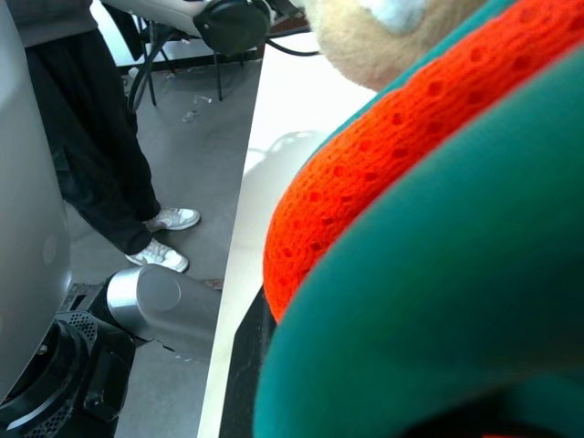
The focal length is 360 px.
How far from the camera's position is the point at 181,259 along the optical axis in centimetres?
121.5

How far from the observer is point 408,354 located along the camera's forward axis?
0.198ft

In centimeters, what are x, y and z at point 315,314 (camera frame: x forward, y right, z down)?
(6.1, 0.5, 1.6)

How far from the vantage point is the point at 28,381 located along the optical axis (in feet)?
0.887

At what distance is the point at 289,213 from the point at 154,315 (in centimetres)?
37.8

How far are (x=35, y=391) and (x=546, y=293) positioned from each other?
34.4cm

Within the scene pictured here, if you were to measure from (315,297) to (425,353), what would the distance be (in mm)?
21

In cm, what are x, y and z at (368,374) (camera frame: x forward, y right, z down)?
(6.1, 1.4, 2.7)

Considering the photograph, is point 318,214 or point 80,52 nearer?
point 318,214

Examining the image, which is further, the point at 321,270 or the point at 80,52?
the point at 80,52

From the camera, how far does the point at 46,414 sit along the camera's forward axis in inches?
11.19

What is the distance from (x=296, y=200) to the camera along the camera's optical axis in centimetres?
6.6

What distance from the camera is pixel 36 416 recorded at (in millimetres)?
279

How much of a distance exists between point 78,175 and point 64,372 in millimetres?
809

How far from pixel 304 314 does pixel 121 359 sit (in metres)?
0.354

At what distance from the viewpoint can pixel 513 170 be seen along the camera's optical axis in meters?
0.052

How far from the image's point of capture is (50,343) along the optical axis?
28.6 centimetres

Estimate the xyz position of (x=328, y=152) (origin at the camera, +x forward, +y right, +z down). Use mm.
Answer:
(64, 7, -12)

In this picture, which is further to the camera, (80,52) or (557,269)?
(80,52)

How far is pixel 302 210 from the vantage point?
0.066m

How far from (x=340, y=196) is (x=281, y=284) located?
0.021 m
